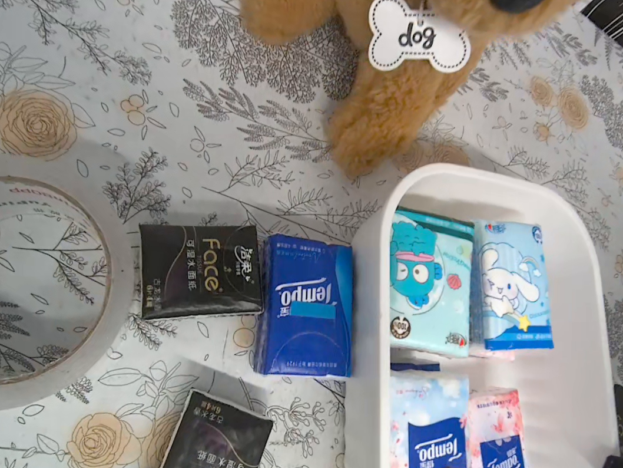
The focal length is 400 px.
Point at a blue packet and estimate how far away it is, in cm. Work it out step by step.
Location: (307, 318)
Edges: (265, 304), (352, 307)
Apparent size = sqrt((352 - 265)^2 + (307 - 304)^2) = 87 px
Actual size: about 5.2 cm
Depth = focal length * actual size / apparent size = 400 * 5.2 / 87 = 23.9 cm
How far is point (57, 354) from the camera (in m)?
0.204
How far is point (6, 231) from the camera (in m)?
0.205
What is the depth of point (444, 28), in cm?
20.4
